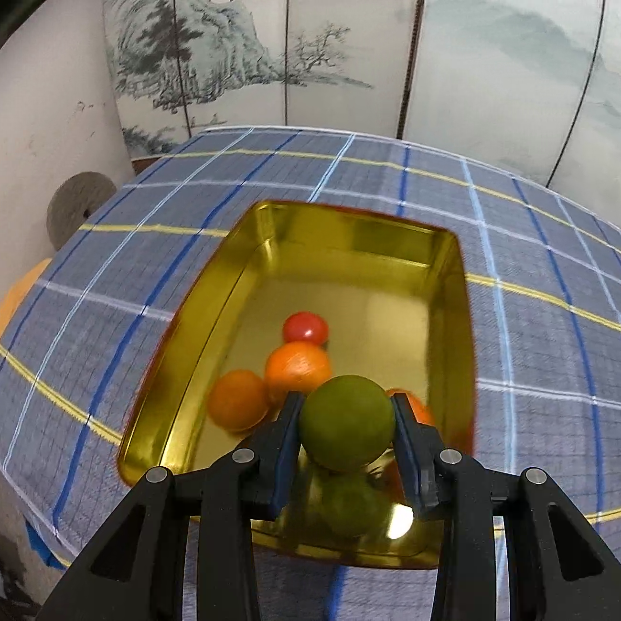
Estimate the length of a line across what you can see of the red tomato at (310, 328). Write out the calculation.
True size ~ 2.9 cm
Edges: (283, 325), (328, 330)
Apparent size = sqrt((328 - 283)**2 + (330 - 325)**2) = 45 px
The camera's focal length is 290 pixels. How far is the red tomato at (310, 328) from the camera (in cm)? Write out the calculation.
Depth = focal length * true size / apparent size = 290 * 2.9 / 45 = 18.7 cm
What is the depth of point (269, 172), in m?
0.362
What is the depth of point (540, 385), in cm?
20.1
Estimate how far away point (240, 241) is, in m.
0.222
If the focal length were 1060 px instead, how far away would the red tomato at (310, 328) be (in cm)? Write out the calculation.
Depth = focal length * true size / apparent size = 1060 * 2.9 / 45 = 68.3 cm
